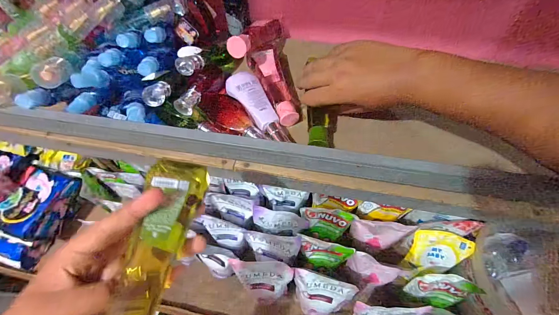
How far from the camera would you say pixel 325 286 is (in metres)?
0.553

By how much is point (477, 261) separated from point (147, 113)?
684 millimetres

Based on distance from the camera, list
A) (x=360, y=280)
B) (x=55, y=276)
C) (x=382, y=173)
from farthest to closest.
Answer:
(x=360, y=280) → (x=382, y=173) → (x=55, y=276)

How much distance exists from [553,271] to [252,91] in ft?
2.388

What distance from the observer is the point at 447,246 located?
58.3cm

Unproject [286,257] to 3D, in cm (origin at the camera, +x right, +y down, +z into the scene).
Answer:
(1.7, 23.4, 61.6)

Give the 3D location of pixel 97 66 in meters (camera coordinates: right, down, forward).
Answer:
(-0.268, -0.134, 0.387)

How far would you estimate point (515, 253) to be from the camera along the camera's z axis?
0.603 metres

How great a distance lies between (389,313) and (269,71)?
50.8cm

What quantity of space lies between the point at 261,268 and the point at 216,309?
234 millimetres

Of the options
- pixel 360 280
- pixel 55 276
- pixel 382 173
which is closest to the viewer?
pixel 55 276

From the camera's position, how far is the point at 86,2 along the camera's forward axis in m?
0.472

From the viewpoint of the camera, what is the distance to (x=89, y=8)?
463 millimetres

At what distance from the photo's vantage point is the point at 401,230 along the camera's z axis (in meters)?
0.590

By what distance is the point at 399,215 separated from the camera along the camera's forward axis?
67.1 cm

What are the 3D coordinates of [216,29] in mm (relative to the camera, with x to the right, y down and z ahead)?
(-116, -235, 485)

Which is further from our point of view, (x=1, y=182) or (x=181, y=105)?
(x=1, y=182)

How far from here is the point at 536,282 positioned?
0.580m

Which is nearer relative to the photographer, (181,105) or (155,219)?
(155,219)

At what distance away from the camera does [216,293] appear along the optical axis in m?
0.700

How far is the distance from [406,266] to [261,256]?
0.350 meters

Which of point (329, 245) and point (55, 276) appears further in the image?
point (329, 245)

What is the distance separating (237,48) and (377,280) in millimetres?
575
